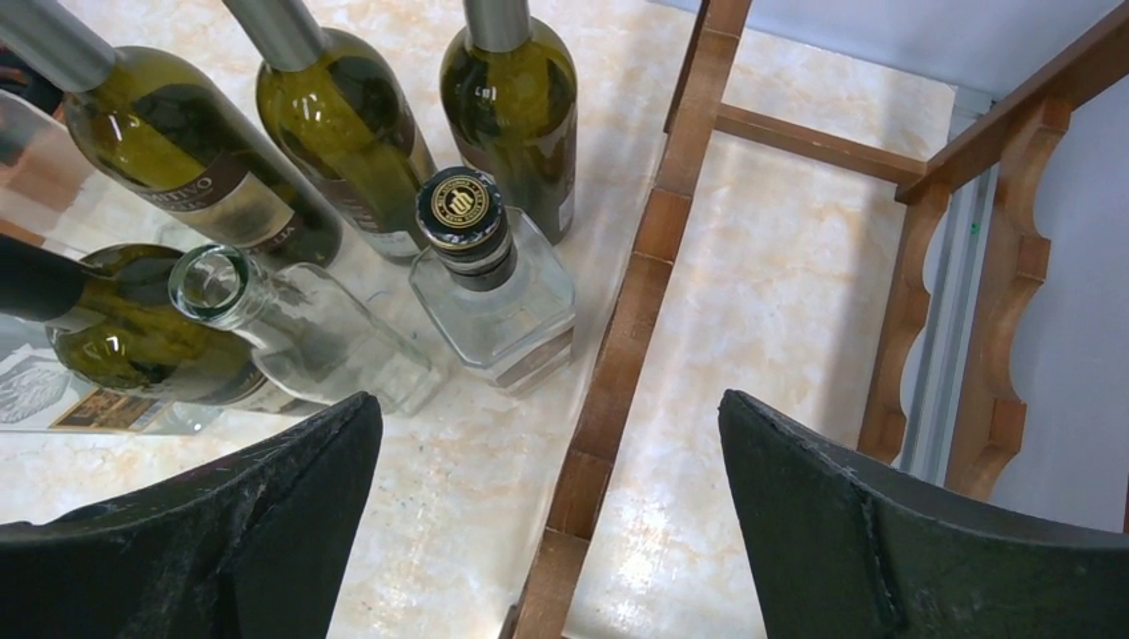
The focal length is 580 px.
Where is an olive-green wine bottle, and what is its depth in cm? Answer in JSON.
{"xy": [507, 72], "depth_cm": 27.3}
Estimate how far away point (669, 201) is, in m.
0.20
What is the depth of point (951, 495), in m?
0.08
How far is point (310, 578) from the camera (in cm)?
10.6
